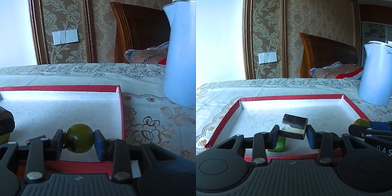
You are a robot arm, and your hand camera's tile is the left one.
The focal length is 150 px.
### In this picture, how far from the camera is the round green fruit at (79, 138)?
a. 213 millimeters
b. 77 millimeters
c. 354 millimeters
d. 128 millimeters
d

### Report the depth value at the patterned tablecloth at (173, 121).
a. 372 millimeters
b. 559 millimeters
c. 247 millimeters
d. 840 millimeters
c

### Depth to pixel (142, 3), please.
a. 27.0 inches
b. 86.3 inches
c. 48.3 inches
c

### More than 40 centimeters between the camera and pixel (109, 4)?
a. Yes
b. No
a

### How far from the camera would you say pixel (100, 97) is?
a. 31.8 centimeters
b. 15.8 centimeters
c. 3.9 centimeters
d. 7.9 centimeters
a

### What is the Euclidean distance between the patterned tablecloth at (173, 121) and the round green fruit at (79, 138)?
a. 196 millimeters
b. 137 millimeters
a

